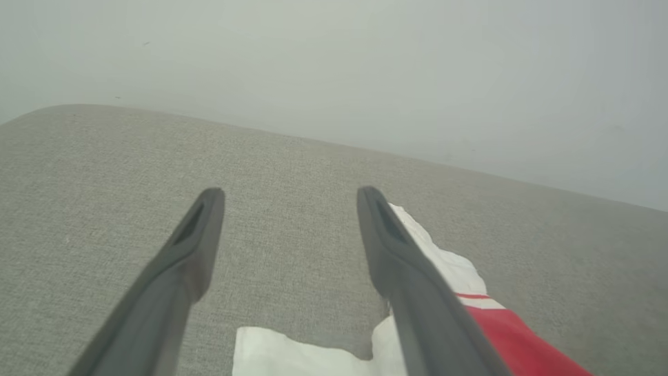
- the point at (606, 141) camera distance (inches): 26
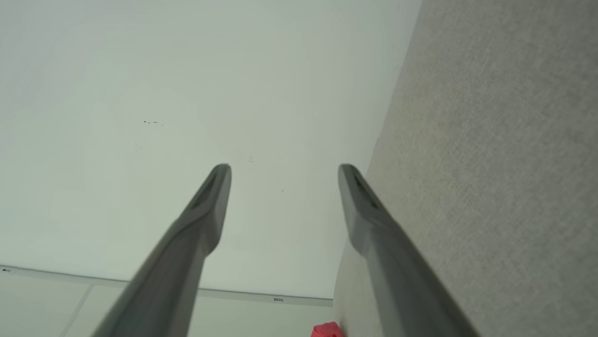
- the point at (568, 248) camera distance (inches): 6
